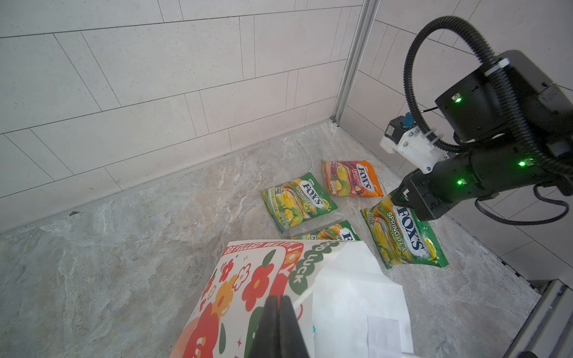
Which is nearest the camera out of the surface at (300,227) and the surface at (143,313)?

The surface at (143,313).

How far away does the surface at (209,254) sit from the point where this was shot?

About 45.2 cm.

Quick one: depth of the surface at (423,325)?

About 39.1 cm.

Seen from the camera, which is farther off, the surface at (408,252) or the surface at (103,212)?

The surface at (103,212).

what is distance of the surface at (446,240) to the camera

About 50.6 cm.

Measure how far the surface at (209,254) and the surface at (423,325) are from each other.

About 45.8 cm.

